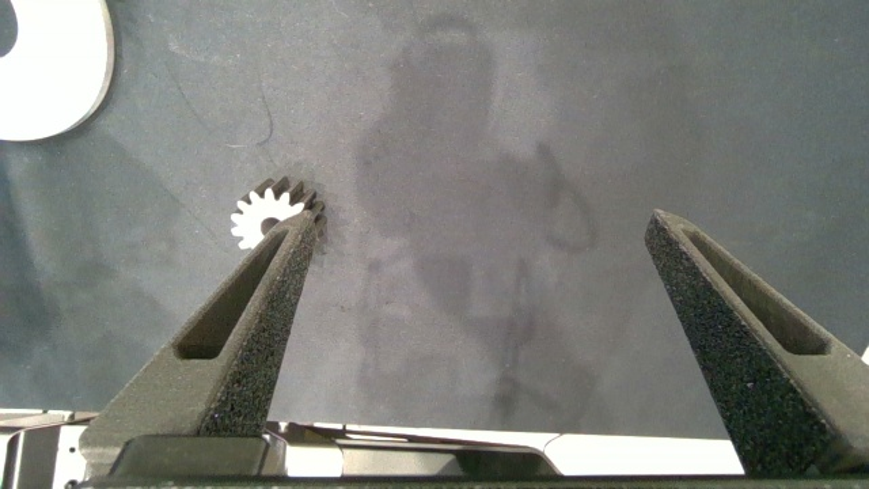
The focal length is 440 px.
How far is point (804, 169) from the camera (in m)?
0.285
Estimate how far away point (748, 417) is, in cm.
8.3
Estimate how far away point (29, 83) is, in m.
0.248
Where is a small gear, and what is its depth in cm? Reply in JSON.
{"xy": [266, 208], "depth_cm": 25.7}
